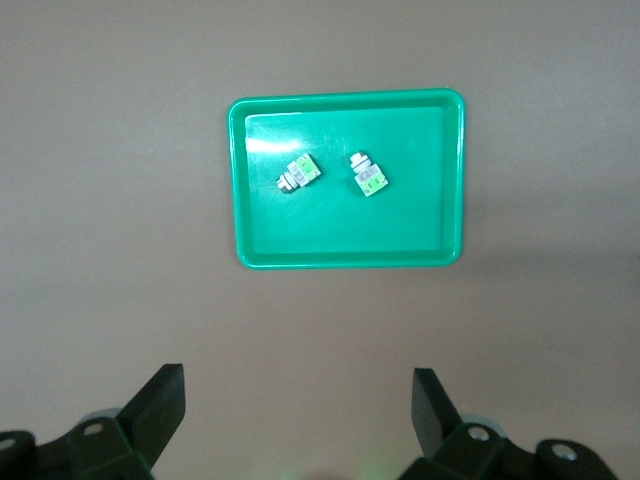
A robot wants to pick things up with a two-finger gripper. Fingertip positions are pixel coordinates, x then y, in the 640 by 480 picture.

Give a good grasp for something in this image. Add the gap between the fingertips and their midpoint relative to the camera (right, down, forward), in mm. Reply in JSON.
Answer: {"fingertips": [[349, 183], [381, 161]], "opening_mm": 57, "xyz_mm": [63, -106, 574]}

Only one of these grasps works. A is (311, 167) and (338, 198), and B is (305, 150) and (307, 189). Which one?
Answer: B

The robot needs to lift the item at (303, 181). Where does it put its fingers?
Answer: [[287, 159], [309, 191]]

